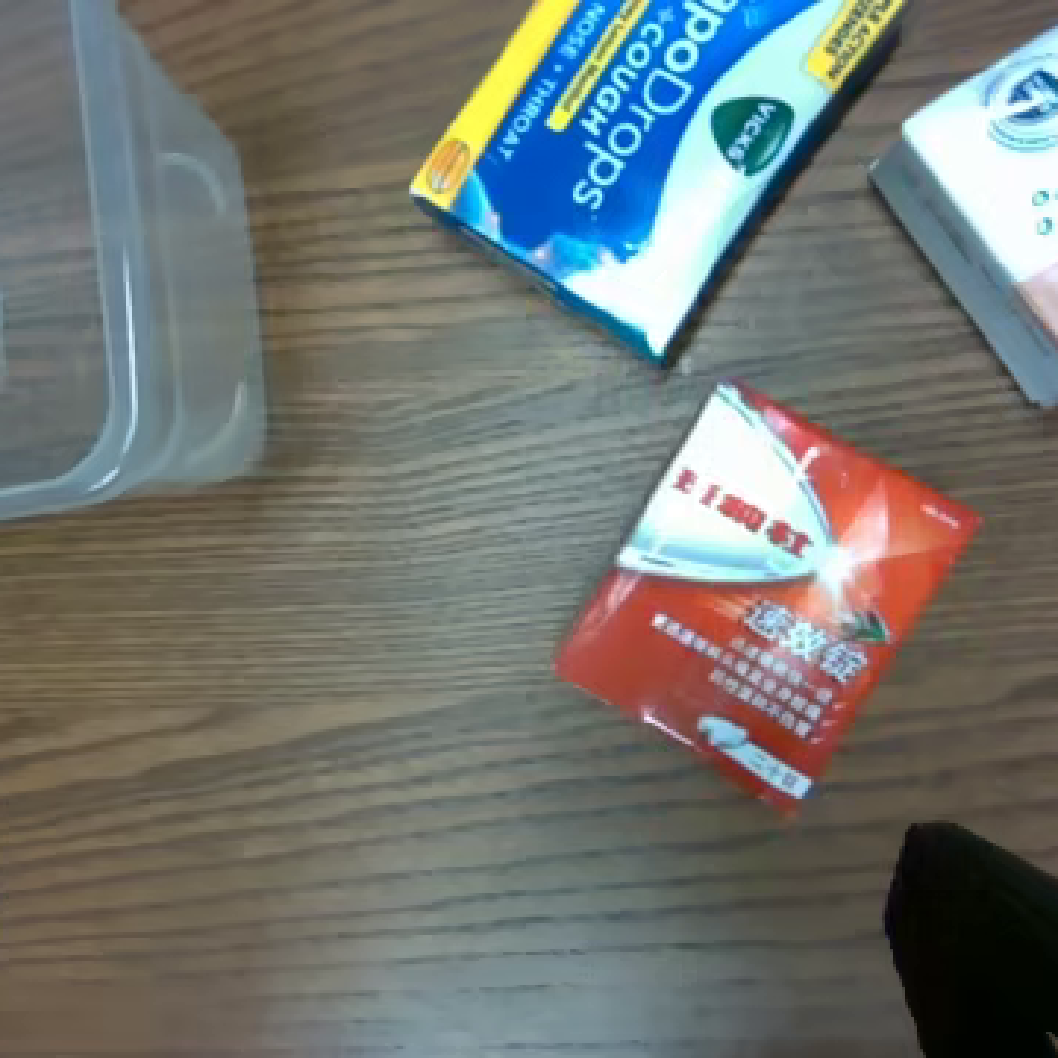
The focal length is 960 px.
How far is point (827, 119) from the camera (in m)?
0.247
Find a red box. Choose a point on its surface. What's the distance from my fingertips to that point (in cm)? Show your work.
Where the fingertips would meet: pixel (421, 875), depth ≈ 9.5 cm
Red box: pixel (794, 545), depth ≈ 23.3 cm
Forward = object depth - fingertip depth = 23.3 - 9.5 = 13.8 cm
Right of the fingertips ≈ 9.1 cm
Down from the fingertips ≈ -3.0 cm
Total distance = √(forward² + right² + down²) = √(13.8² + 9.1² + (-3.0)²) = 16.8 cm
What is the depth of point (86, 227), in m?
0.312
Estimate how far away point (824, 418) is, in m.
0.261
